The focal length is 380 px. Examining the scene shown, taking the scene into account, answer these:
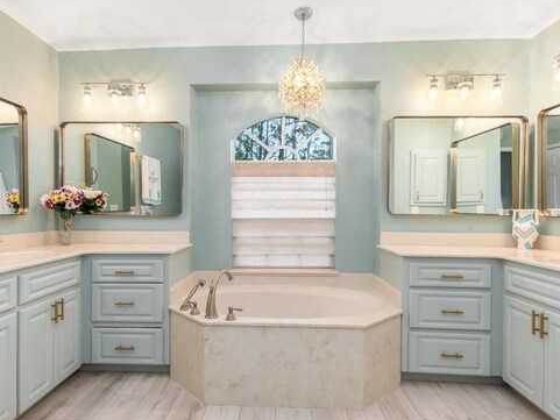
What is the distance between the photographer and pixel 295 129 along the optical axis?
350 centimetres

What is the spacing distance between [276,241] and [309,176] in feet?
2.19

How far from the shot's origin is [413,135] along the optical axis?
3.21 m

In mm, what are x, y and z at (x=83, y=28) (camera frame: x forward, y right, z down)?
(2910, -1544, -1425)

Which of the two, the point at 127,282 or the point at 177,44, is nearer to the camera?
the point at 127,282

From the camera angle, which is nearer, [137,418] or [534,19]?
[137,418]

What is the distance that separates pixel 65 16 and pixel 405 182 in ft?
9.60

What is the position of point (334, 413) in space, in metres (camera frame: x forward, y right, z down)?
(2.30, 0.32, 1.21)

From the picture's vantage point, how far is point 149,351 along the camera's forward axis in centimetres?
272

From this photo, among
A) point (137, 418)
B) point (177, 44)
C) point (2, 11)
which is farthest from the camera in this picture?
point (177, 44)

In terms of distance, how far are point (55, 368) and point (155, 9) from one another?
8.25 feet

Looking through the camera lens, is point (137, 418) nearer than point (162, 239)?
Yes

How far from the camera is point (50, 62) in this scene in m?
3.14

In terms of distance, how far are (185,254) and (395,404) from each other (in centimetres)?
189

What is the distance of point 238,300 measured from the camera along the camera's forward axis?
3175mm

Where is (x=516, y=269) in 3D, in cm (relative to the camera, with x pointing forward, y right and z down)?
(254, 152, 38)

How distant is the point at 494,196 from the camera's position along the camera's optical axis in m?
3.19

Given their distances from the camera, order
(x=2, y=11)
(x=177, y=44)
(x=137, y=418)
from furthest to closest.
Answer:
(x=177, y=44) → (x=2, y=11) → (x=137, y=418)

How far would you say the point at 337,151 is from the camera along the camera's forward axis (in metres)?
3.45

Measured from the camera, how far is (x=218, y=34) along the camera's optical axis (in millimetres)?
3046

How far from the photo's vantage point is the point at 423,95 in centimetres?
324

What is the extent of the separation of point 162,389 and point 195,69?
2520 mm

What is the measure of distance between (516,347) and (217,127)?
282 cm
